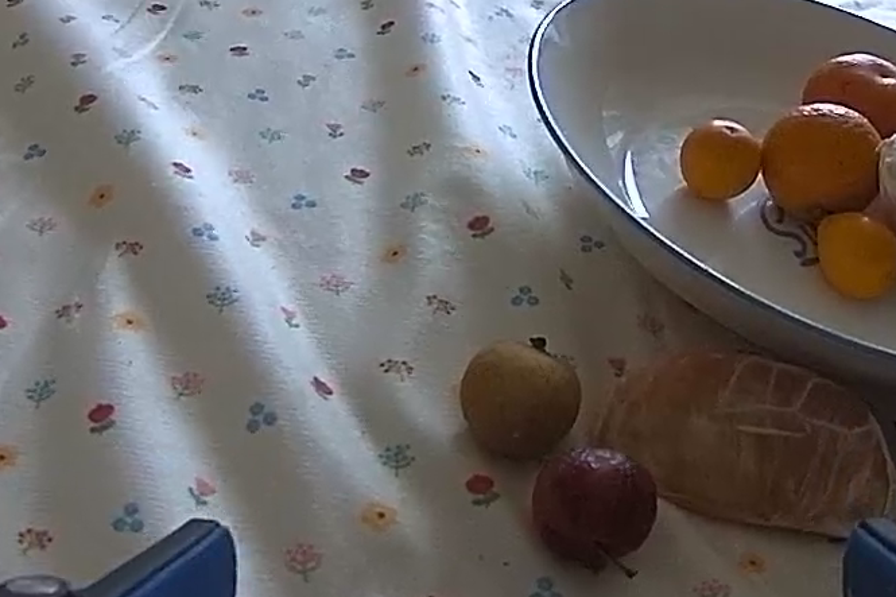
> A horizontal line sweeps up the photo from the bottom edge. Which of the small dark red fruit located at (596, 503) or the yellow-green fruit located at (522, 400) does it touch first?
The small dark red fruit
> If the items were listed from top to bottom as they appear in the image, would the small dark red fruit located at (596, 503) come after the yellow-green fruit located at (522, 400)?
Yes
